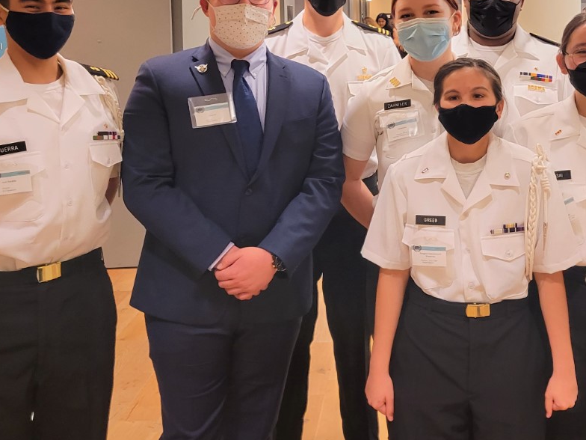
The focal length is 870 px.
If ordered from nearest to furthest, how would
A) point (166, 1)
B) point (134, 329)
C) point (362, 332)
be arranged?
point (362, 332), point (134, 329), point (166, 1)

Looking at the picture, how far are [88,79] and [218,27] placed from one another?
1.32 ft

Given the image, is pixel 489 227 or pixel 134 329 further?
pixel 134 329

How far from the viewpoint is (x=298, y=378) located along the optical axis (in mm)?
3394

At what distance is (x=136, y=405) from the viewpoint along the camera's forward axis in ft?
14.3

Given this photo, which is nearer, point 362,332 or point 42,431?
point 42,431

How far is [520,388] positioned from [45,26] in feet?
5.10

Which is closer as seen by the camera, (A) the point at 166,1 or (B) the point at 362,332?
(B) the point at 362,332

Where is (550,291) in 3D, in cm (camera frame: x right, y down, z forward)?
(68, 19, 226)

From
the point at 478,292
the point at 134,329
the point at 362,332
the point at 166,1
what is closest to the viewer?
the point at 478,292

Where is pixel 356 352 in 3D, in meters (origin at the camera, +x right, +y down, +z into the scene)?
(0.24, 0.51, 3.38)

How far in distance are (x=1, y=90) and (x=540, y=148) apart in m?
1.43

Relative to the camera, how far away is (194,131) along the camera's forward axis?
8.02 ft

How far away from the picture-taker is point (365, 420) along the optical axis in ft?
11.3

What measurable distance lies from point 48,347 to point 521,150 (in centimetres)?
135

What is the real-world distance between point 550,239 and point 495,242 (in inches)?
5.7

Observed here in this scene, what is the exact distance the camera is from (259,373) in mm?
2571

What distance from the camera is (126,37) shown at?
691 cm

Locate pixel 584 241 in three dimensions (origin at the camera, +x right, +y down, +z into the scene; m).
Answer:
(0.79, 0.06, 2.31)

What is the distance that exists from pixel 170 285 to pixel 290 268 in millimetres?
342

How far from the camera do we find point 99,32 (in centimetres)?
692

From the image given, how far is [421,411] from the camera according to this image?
2289mm

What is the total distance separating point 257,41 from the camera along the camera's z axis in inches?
98.9
